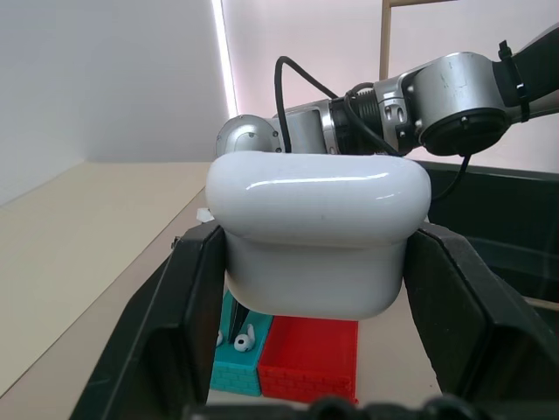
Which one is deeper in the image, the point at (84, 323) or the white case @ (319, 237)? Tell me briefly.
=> Probably the point at (84, 323).
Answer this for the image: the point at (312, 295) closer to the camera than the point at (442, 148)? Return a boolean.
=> True
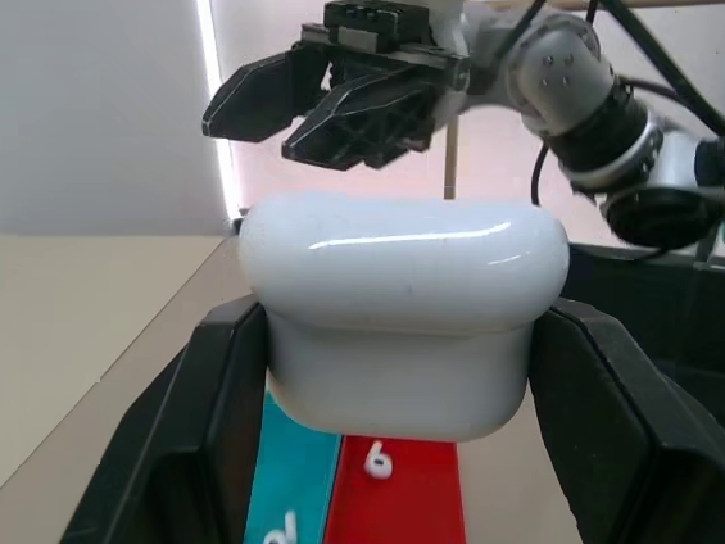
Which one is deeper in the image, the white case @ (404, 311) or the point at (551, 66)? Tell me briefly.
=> Probably the point at (551, 66).
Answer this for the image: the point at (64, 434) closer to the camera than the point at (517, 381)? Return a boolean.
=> False
